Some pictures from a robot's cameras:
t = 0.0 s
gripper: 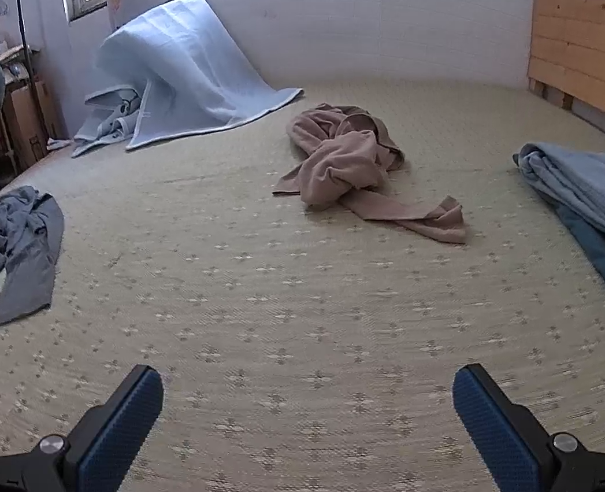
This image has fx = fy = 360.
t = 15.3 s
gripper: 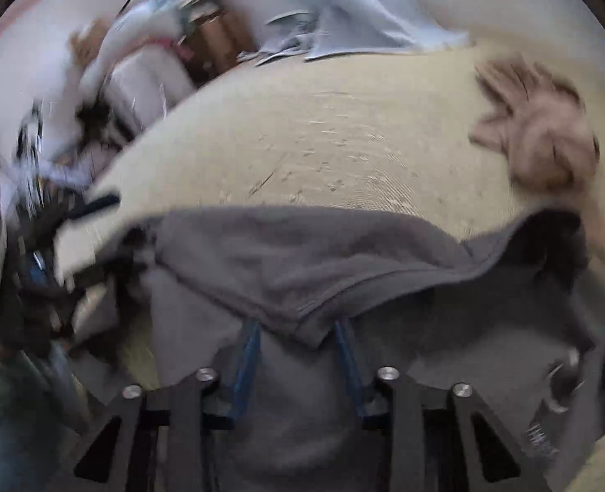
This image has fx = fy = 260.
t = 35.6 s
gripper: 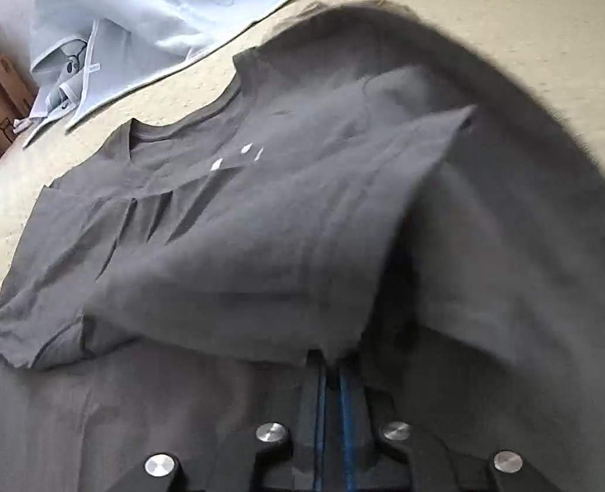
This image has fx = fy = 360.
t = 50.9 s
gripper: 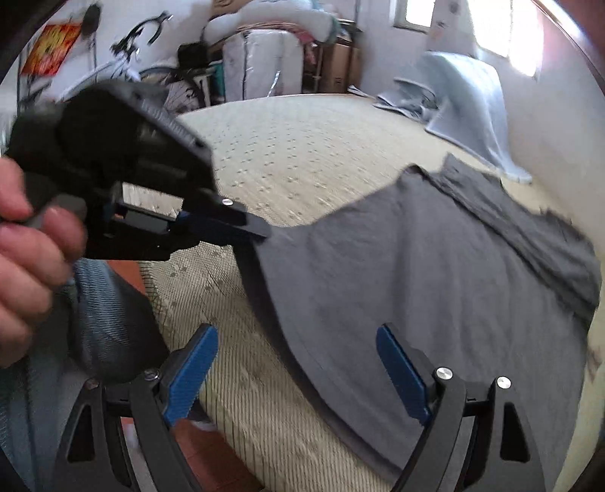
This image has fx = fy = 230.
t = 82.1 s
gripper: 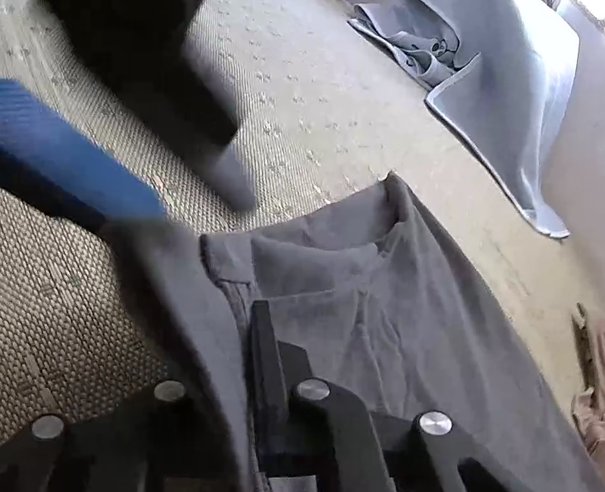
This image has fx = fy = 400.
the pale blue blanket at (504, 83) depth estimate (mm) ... 797
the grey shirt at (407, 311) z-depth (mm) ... 240
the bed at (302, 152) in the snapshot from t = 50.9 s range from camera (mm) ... 394
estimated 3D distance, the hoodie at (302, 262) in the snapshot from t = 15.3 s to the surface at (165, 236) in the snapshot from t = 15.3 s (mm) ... 125
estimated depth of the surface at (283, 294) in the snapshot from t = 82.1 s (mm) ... 187
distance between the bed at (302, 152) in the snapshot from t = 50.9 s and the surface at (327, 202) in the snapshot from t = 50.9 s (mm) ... 162
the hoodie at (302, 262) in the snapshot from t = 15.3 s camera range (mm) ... 148
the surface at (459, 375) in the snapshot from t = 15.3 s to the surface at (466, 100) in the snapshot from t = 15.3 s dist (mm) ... 382
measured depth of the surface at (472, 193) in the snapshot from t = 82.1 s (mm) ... 527
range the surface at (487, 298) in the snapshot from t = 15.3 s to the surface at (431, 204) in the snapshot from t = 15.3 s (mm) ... 107
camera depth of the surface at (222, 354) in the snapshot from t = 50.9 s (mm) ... 161
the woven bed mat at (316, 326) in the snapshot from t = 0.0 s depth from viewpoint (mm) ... 309
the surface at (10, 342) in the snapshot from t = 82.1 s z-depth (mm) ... 100
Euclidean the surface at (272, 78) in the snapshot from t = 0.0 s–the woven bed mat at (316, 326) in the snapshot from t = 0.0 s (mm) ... 1262
